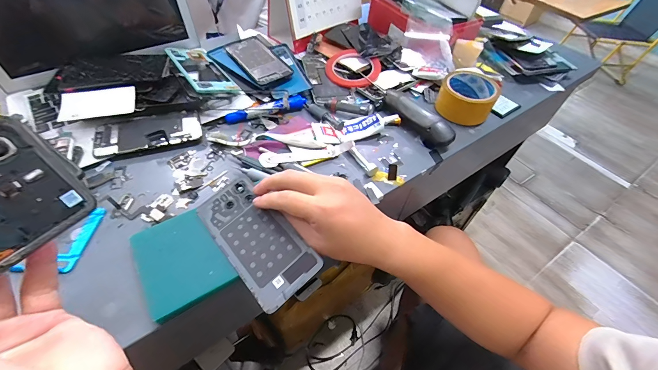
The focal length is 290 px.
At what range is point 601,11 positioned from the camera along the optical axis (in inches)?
36.41

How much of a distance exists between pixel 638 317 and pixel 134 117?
1.570 meters

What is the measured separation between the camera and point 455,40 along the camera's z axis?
0.590 metres

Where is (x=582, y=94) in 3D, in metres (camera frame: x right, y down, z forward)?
(1.696, -0.609, 1.960)

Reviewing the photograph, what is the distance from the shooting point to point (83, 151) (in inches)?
16.03

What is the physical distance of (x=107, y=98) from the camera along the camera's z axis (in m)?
0.448

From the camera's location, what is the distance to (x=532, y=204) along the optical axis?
1.319 meters

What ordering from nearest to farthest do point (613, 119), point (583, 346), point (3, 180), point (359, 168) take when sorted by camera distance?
1. point (3, 180)
2. point (583, 346)
3. point (359, 168)
4. point (613, 119)

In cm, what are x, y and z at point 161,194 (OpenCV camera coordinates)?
(-22.1, 1.2, 38.7)

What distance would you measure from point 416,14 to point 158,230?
0.595 m

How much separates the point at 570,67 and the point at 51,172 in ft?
2.758

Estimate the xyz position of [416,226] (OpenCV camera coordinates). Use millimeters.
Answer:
(203, 96, 681)

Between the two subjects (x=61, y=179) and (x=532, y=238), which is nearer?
(x=61, y=179)

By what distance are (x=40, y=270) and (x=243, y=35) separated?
61.4 centimetres

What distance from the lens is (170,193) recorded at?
1.270 ft

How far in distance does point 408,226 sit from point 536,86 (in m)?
0.488

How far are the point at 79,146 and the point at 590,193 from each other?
1.860m

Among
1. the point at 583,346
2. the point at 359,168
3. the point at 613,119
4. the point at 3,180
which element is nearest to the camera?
the point at 3,180

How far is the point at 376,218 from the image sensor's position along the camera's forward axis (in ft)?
1.014

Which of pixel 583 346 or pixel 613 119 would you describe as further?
pixel 613 119

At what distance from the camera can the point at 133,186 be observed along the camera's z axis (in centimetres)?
39.1

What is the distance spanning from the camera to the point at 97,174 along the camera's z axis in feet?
1.299

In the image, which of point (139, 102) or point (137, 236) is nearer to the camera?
point (137, 236)
